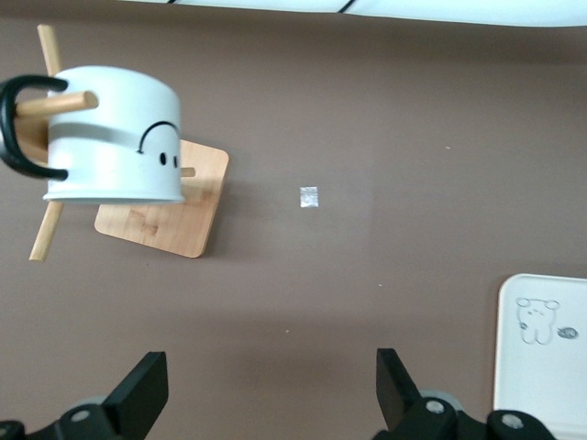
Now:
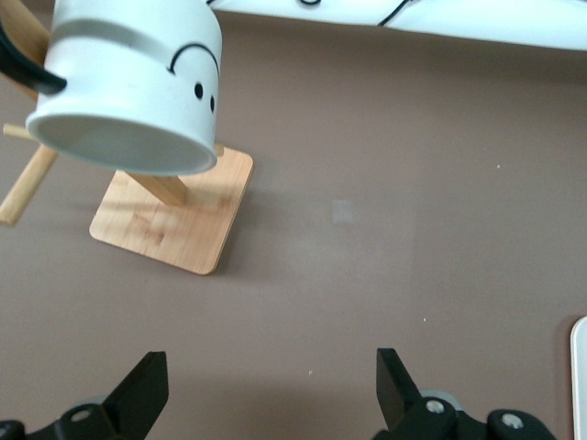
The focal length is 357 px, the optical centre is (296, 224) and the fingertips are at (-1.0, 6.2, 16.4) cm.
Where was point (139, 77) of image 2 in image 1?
[118, 163]
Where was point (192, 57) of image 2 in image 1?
[155, 134]
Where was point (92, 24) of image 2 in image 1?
[79, 127]
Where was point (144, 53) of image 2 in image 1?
[119, 144]
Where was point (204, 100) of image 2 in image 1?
[168, 164]
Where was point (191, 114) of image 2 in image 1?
[158, 179]
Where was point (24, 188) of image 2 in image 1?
[46, 232]
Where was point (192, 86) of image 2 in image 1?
[157, 158]
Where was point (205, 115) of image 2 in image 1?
[170, 175]
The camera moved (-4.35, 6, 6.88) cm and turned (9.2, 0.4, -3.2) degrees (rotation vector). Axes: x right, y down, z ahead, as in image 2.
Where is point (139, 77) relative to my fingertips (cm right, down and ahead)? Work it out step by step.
Match in image 1: (118, 163)
Lens distortion: small
With the camera's turn undone = (118, 163) rotated by (-9.2, -0.4, 3.2) degrees = (120, 211)
Disparity in y = 211 - 77 = 134 px
Pixels from centre = 211 - 224 = -13 px
Depth = (focal length * move down - pixels from centre * move ahead) / disparity = (357 * 6 - (-13) * 6.88) / 134 = (2142 - (-89.44)) / 134 = 2231.44 / 134 = 16.7 cm
Right of the camera = (x - centre x) * depth / focal length = (139 - 296) * 16.7 / 357 = -7.3 cm
Down from the camera = (y - centre y) * depth / focal length = (77 - 224) * 16.7 / 357 = -6.9 cm
Offset = (right, down, depth) - fingertips = (-7.3, -6.9, 16.7) - (-1.0, 6.2, 16.4) = (-6.3, -13.1, 0.3) cm
Is that point where the fingertips would close? no
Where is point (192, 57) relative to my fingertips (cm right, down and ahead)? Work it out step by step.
Match in image 1: (155, 134)
Lens distortion: small
With the camera's turn undone = (155, 134) rotated by (-9.2, -0.4, 3.2) degrees = (160, 185)
Disparity in y = 185 - 57 = 128 px
Pixels from centre = 185 - 224 = -39 px
Depth = (focal length * move down - pixels from centre * move ahead) / disparity = (357 * 6 - (-39) * 6.88) / 128 = (2142 - (-268.32)) / 128 = 2410.32 / 128 = 18.8 cm
Right of the camera = (x - centre x) * depth / focal length = (192 - 296) * 18.8 / 357 = -5.5 cm
Down from the camera = (y - centre y) * depth / focal length = (57 - 224) * 18.8 / 357 = -8.8 cm
Offset = (right, down, depth) - fingertips = (-5.5, -8.8, 18.8) - (-1.0, 6.2, 16.4) = (-4.5, -15.0, 2.4) cm
Is that point where the fingertips would close? no
